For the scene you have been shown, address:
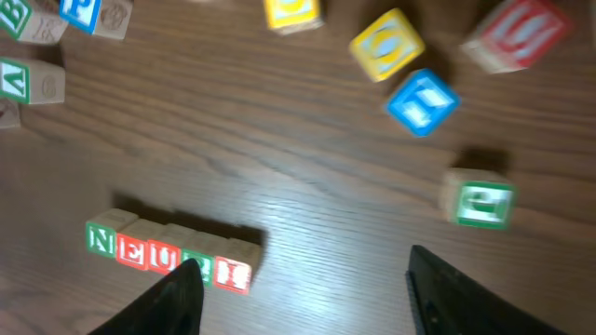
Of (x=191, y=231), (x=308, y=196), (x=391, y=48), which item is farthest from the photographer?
(x=191, y=231)

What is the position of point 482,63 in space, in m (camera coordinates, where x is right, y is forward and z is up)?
(0.122, 0.195, 0.067)

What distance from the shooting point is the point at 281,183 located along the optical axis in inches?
9.68

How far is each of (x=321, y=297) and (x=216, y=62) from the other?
0.216m

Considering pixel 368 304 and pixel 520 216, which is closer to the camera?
pixel 520 216

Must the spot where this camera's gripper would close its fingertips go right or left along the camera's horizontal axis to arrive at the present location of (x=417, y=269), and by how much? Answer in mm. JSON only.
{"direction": "right", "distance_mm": 35}

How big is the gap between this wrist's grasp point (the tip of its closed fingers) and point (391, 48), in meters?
0.143

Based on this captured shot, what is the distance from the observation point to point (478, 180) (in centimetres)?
19.1

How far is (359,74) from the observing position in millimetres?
212

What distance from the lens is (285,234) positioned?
0.257 m

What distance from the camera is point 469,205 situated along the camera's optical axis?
19.1 cm

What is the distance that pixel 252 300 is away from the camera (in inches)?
11.16

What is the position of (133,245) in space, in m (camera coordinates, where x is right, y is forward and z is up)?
(-0.137, 0.255, -0.067)

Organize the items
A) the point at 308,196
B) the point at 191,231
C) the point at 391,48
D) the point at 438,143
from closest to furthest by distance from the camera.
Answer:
the point at 391,48 → the point at 438,143 → the point at 308,196 → the point at 191,231

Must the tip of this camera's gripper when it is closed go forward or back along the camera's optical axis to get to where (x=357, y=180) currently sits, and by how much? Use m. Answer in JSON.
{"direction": "forward", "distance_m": 0.138}

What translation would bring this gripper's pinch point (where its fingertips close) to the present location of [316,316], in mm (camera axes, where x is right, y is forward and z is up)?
(19, 179, -103)

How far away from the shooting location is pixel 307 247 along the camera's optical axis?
0.257 m

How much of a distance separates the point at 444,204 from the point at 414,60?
104mm

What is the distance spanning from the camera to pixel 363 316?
26.4cm

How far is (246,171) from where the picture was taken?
0.249 metres

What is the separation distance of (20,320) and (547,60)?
0.576m

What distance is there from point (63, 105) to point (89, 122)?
2.9cm

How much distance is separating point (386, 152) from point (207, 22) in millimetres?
164

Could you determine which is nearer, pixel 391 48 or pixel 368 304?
pixel 391 48

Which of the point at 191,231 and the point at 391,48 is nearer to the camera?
the point at 391,48

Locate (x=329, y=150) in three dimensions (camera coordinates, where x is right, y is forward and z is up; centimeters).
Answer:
(2.6, 23.1, 1.2)

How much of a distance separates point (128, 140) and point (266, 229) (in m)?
0.144
